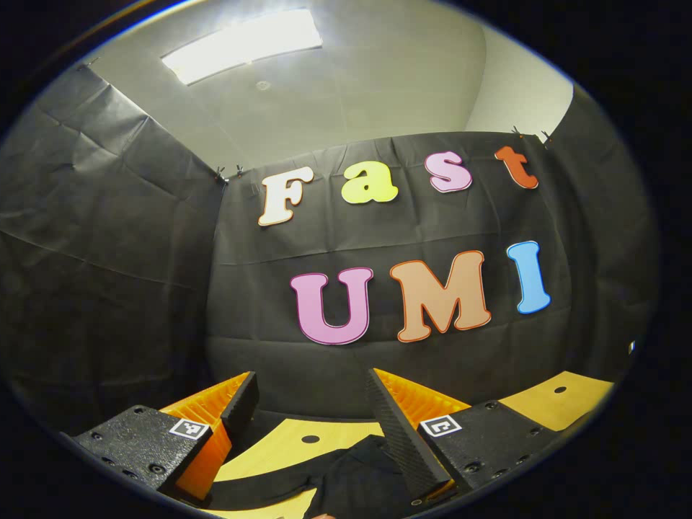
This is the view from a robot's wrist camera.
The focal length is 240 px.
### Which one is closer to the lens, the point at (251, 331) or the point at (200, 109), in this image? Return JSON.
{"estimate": "point at (251, 331)"}

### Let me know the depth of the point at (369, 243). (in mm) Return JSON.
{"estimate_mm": 800}

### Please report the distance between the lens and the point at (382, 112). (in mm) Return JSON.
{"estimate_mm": 1204}

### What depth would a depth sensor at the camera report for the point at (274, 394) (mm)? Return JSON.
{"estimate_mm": 679}

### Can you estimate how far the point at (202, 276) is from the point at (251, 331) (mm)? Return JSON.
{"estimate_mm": 360}

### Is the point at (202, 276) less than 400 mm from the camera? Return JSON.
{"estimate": false}

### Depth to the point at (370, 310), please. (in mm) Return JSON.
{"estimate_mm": 724}

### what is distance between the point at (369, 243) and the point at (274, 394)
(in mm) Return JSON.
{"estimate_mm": 727}

